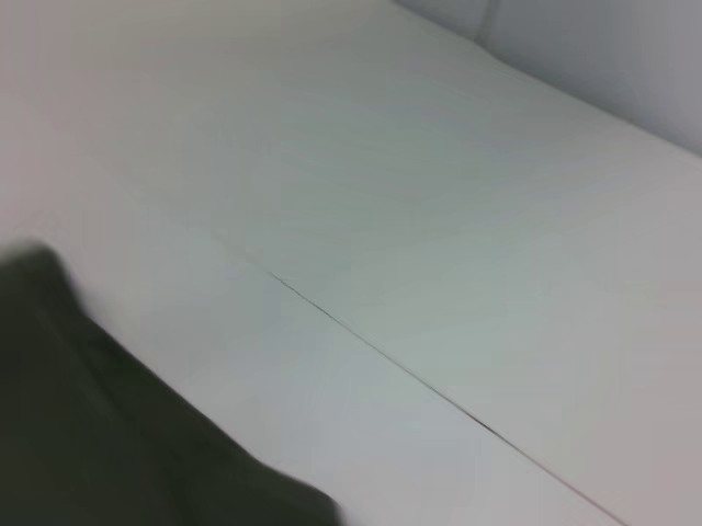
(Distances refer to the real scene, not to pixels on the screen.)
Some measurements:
Query: distance between point 313,388 and point 500,204?
Result: 27.9 cm
Query: Who is nearer to the camera, point 330,493 or point 486,310?
Result: point 330,493
Query: Tell me the depth offset from point 459,354 to point 500,204.
Result: 16.4 cm
Query: How far does the camera sit from point 313,388?
Result: 33.9 cm
